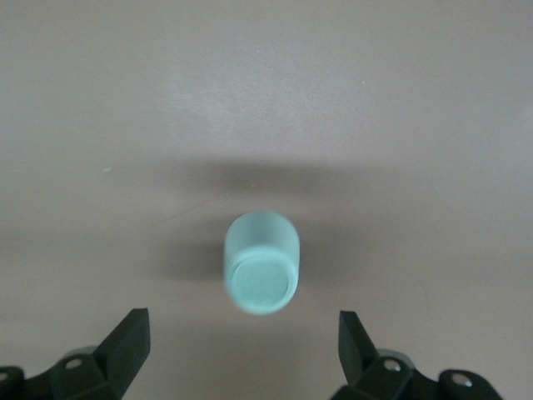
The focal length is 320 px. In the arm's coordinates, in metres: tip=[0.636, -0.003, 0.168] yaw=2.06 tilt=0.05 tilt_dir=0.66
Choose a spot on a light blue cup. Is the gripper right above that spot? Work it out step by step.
Light blue cup: pixel (261, 245)
Spot straight below the gripper: (252, 266)
Error right in the image ~ 0.008 m
Error up in the image ~ 0.014 m
Image right, in the arm's axes = (cos(yaw), sin(yaw)) = (cos(2.06), sin(2.06)) = (-0.470, 0.883)
Image up, in the arm's axes = (-sin(yaw), cos(yaw)) = (-0.883, -0.470)
Move = error right * image right + error up * image up = 0.008 * (-0.470, 0.883) + 0.014 * (-0.883, -0.470) = (-0.016, 0.000) m
New position = tip + move = (0.636, -0.003) + (-0.016, 0.000) = (0.620, -0.003) m
Length of the move = sqrt((-0.016)**2 + 0.000**2) = 0.016 m
Lined up (within 0.02 m)? 0.016 < 0.02, so yes
